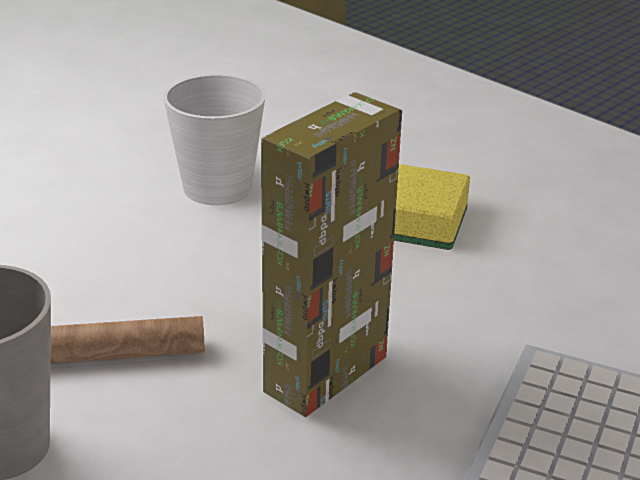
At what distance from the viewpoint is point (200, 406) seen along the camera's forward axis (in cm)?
72.7

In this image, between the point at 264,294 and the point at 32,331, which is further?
the point at 264,294

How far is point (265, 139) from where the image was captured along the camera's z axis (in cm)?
63.6

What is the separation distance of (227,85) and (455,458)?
0.402 metres

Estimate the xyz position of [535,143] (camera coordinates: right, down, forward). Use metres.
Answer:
(0.198, -0.089, 1.042)

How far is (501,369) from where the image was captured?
2.508 feet

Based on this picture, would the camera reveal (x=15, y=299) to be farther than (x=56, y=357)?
No

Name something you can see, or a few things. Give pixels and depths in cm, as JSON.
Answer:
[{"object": "cup", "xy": [216, 140], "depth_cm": 89.5}]

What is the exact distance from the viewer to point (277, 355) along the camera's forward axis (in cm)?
71.2

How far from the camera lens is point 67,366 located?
758mm

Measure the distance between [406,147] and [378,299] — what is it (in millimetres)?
323

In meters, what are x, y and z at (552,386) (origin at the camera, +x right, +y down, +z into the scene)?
(0.149, 0.094, 0.729)

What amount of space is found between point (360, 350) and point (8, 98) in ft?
1.737

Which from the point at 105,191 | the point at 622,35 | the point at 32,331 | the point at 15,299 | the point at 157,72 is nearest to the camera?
the point at 32,331

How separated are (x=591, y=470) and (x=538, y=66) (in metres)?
2.835

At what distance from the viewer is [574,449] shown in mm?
675

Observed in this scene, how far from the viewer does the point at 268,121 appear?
3.506 feet

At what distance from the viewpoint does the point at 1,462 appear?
65.9cm
